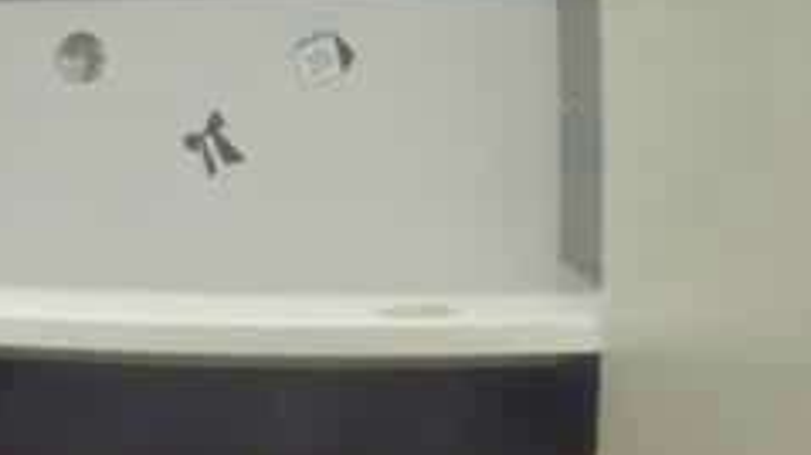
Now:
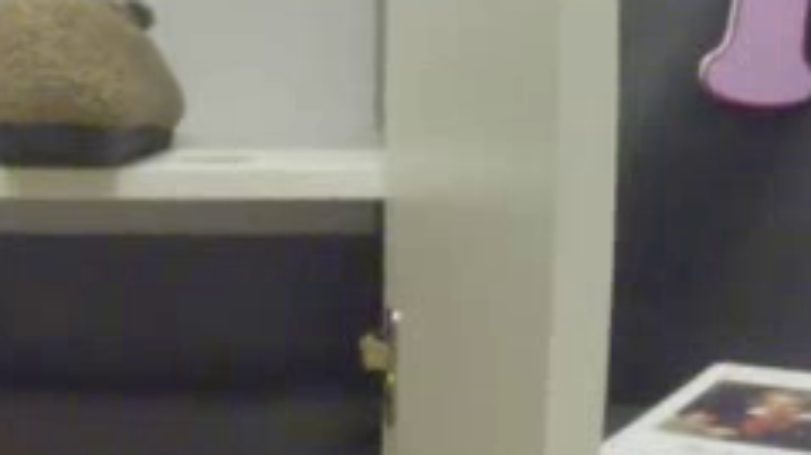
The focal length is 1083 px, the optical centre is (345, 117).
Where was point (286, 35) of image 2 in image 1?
[467, 167]
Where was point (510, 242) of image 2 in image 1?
[798, 442]
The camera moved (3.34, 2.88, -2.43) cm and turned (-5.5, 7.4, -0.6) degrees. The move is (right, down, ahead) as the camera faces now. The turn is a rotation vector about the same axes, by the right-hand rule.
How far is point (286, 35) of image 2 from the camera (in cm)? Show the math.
Same point in image 1: (467, 167)
Lens distortion: too large to triangulate
Depth ≈ 75.7 cm
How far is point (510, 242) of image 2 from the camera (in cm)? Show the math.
Same point in image 1: (798, 442)
Lens distortion: too large to triangulate
Depth ≈ 27.5 cm
